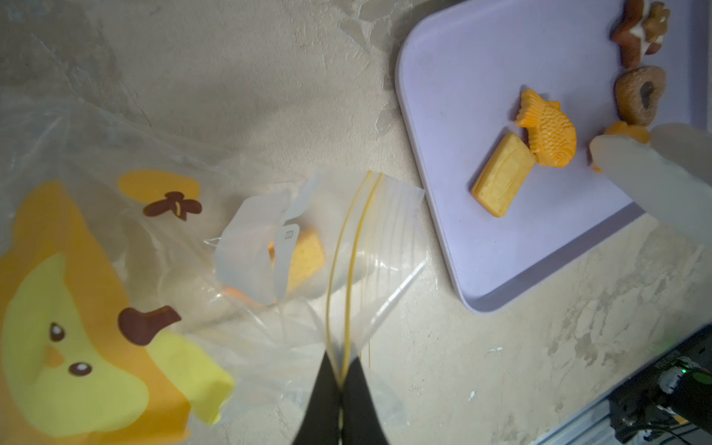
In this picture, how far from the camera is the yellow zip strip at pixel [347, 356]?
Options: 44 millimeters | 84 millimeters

84 millimeters

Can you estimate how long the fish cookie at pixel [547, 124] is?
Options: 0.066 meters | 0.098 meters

0.066 meters

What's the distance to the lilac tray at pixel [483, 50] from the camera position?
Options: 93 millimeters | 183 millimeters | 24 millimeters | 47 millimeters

183 millimeters

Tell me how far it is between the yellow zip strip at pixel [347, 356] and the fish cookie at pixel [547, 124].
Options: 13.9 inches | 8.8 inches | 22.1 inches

8.8 inches

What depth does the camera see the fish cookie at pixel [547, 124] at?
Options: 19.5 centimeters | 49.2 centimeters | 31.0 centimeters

19.5 centimeters

